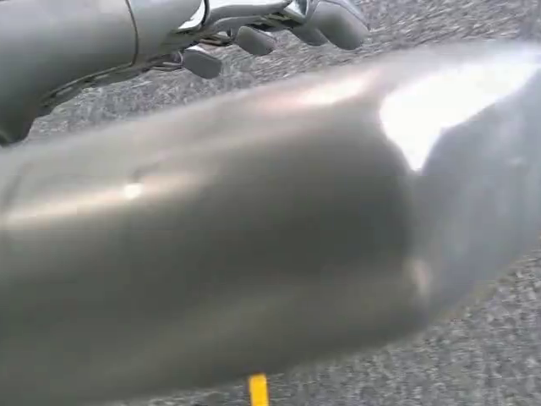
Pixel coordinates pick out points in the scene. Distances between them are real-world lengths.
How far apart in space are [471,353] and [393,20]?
448 millimetres

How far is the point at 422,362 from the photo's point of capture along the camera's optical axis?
445 mm

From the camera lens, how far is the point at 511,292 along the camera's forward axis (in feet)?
1.39

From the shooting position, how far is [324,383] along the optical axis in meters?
0.47

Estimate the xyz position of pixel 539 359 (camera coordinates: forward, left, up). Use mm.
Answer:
(409, -306, -177)

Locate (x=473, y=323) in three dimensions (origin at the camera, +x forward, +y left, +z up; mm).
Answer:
(433, -244, -145)

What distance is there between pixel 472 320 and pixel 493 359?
0.160ft

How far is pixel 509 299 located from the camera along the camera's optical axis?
42.4cm

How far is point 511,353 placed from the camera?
41.8 centimetres

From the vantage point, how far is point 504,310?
1.393 ft

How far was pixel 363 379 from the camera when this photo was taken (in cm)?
46.1

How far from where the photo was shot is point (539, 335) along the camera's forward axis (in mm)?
412

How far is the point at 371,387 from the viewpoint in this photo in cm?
45.8

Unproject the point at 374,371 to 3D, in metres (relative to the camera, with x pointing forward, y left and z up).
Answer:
(0.458, -0.133, -0.215)
